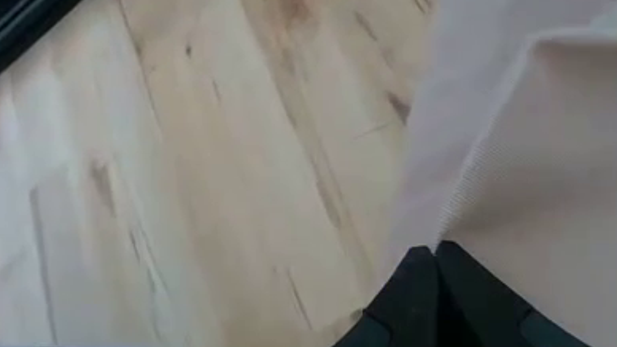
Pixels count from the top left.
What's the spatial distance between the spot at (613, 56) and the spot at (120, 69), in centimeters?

35.2cm.

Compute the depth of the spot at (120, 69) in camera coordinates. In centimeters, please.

40.9cm.

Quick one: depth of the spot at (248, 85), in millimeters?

337mm.

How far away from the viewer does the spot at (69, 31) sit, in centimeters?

45.5cm.

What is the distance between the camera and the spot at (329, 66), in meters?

0.306m.

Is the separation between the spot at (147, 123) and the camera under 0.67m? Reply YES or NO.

YES.

